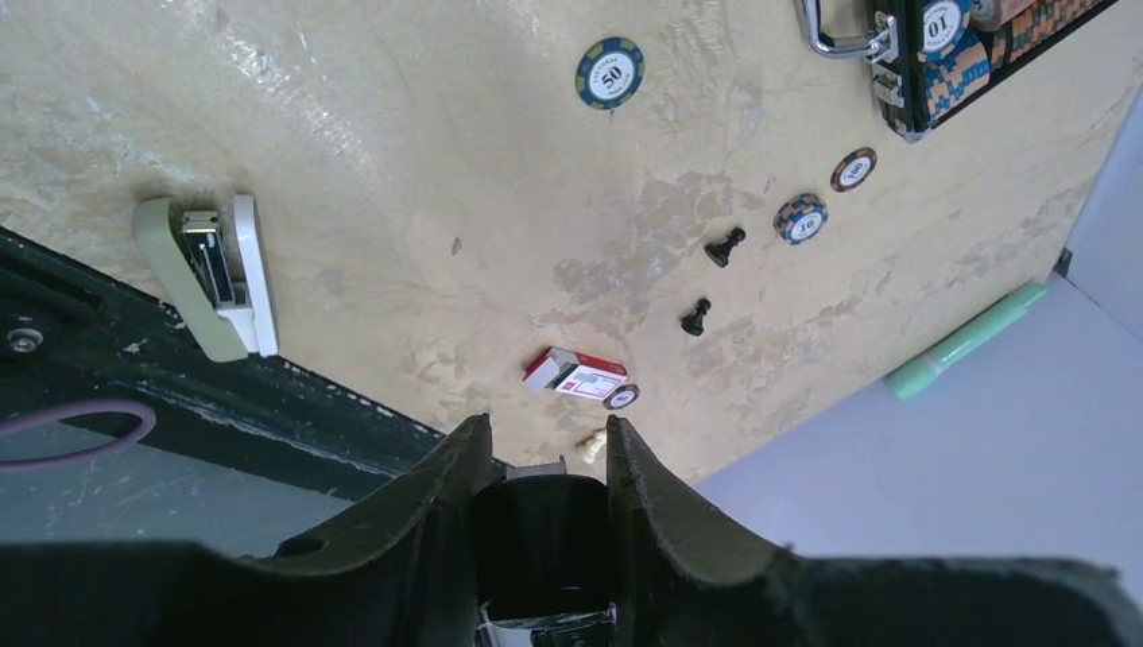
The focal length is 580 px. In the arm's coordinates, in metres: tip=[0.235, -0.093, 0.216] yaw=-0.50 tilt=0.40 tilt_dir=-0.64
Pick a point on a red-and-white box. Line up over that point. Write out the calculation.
Red-and-white box: at (565, 371)
Spot straight below the gripper: (388, 55)
Error right in the picture ≈ 0.083 m
Error up in the picture ≈ -0.290 m
Picture right, in the arm's axes = (cos(yaw), sin(yaw)) = (cos(-0.50), sin(-0.50)) = (0.878, -0.479)
Picture up, in the arm's axes = (-sin(yaw), cos(yaw)) = (0.479, 0.878)
Move = error right * picture right + error up * picture up = 0.083 * (0.878, -0.479) + (-0.290) * (0.479, 0.878) = (-0.066, -0.294) m
Target = tip + move = (0.235, -0.093) + (-0.066, -0.294) = (0.169, -0.387) m
Length of the move = sqrt((-0.066)^2 + (-0.294)^2) = 0.301 m
Already lined up (within 0.02 m)? 0.301 >= 0.02, so no
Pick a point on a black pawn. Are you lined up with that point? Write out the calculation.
Black pawn: at (692, 322)
Spot straight below the gripper: (388, 55)
Error right in the picture ≈ 0.205 m
Error up in the picture ≈ -0.272 m
Picture right, in the arm's axes = (cos(yaw), sin(yaw)) = (cos(-0.50), sin(-0.50)) = (0.878, -0.479)
Picture up, in the arm's axes = (-sin(yaw), cos(yaw)) = (0.479, 0.878)
Move = error right * picture right + error up * picture up = 0.205 * (0.878, -0.479) + (-0.272) * (0.479, 0.878) = (0.050, -0.337) m
Target = tip + move = (0.235, -0.093) + (0.050, -0.337) = (0.285, -0.430) m
Length of the move = sqrt(0.050^2 + (-0.337)^2) = 0.341 m
Lined up (within 0.02 m)? 0.341 >= 0.02, so no
